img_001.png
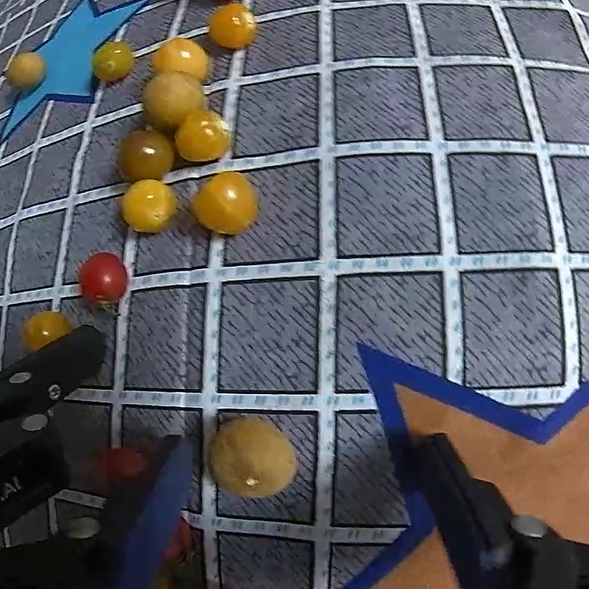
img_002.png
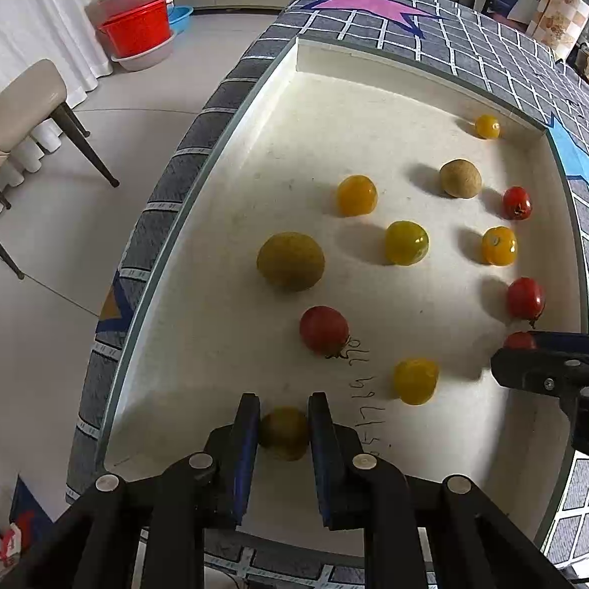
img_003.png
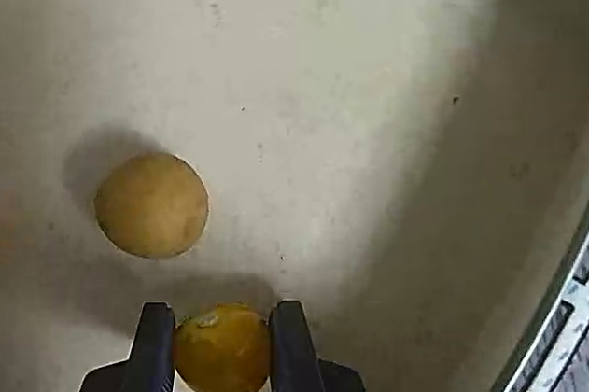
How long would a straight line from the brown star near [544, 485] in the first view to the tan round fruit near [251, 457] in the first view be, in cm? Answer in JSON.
{"value_cm": 9.0}

